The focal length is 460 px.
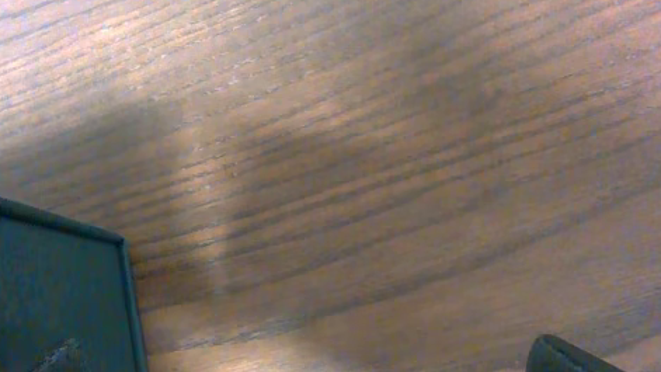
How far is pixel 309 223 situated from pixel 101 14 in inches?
5.10

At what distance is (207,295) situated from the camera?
0.504 feet

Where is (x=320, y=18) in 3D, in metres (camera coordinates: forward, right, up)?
(0.177, -0.004, 0.064)

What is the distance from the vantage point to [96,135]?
17.5 cm

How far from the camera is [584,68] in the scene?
160 millimetres

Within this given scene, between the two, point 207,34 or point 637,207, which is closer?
point 637,207

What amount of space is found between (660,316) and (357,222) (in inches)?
3.66

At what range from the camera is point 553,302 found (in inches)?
5.56

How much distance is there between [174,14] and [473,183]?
0.443 feet

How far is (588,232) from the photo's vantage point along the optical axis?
14.5 centimetres

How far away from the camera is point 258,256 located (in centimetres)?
15.5

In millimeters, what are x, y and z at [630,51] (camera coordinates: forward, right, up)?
(159, 99, 45)

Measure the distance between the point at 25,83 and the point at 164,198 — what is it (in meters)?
0.086

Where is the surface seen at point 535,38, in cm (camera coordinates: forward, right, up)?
(16.5, 7.1, 5.1)

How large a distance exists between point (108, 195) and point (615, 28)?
189mm

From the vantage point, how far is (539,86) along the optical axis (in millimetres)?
160

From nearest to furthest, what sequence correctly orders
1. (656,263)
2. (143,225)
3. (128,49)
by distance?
(656,263), (143,225), (128,49)

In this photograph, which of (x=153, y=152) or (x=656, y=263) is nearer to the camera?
(x=656, y=263)

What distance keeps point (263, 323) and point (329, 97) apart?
3.27 inches

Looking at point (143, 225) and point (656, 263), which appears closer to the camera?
point (656, 263)

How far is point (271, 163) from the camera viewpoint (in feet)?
0.537

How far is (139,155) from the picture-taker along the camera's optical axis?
17.1cm

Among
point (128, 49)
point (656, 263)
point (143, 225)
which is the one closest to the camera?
point (656, 263)
